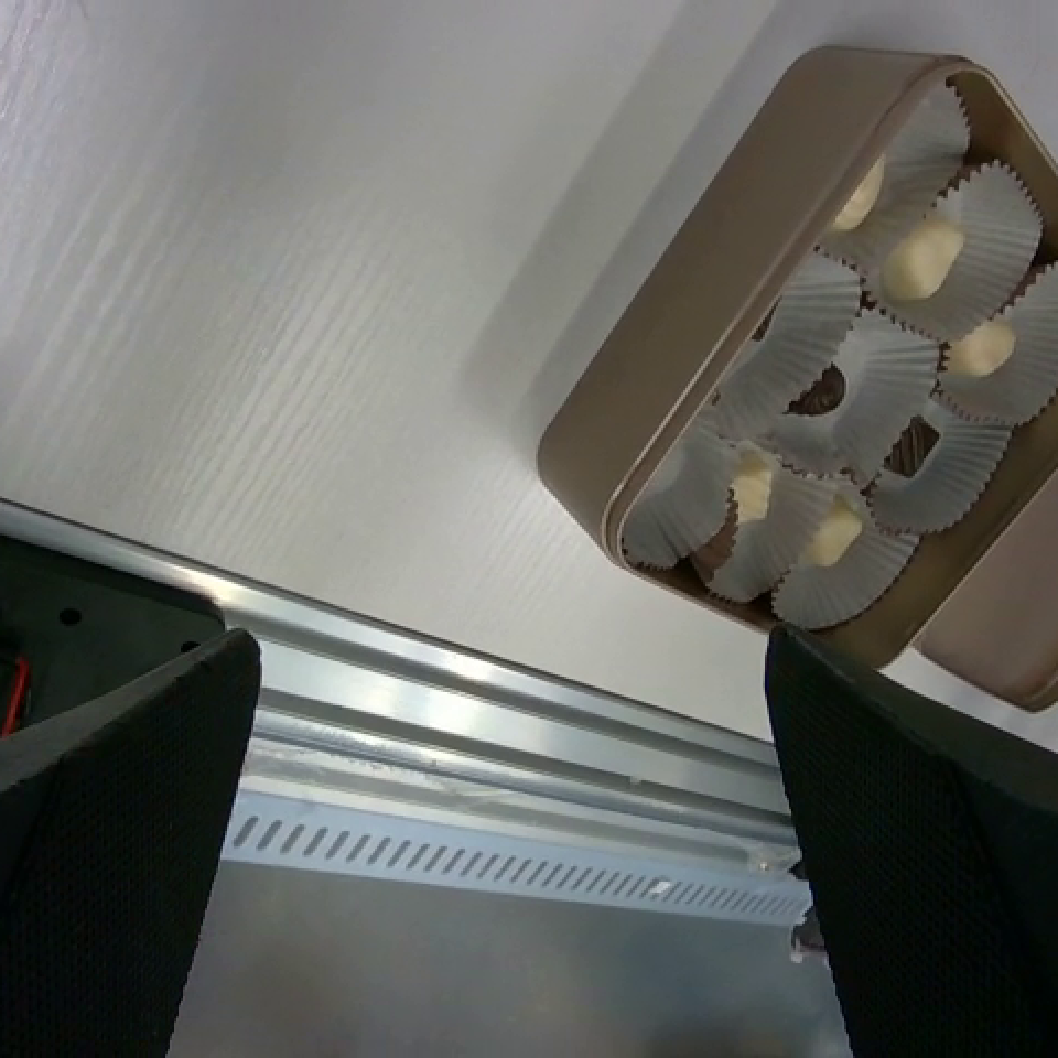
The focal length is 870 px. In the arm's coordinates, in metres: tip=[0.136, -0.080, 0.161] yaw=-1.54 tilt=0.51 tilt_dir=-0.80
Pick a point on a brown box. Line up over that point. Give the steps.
Brown box: pixel (836, 109)
Going straight down, the gripper lands at: (318, 358)
Error right in the image: about 0.157 m
Error up in the image: about 0.068 m
Image right, in the arm's axes = (cos(yaw), sin(yaw)) = (cos(-1.54), sin(-1.54)) = (0.031, -1.000)
Image up, in the arm's axes = (-sin(yaw), cos(yaw)) = (1.000, 0.031)
Move = error right * image right + error up * image up = 0.157 * (0.031, -1.000) + 0.068 * (1.000, 0.031) = (0.073, -0.155) m
Target = tip + move = (0.136, -0.080) + (0.073, -0.155) = (0.209, -0.235) m
Distance to move = sqrt(0.073^2 + (-0.155)^2) = 0.171 m
Already lined up (within 0.02 m)? 0.171 >= 0.02, so no
